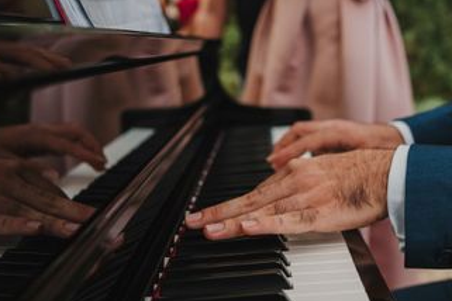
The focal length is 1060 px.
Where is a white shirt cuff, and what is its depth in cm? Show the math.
Position in the image: (397, 193)
Edges: (399, 146), (400, 251)
Apparent span = sqrt((400 - 399)^2 + (251 - 146)^2) = 105 px
Physical span: about 8.2 cm
Distance from the camera = focal length * physical span / apparent span = 1060 * 8.2 / 105 = 82.8 cm
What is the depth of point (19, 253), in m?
0.710
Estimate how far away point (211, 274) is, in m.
0.818
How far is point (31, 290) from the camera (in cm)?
68.2
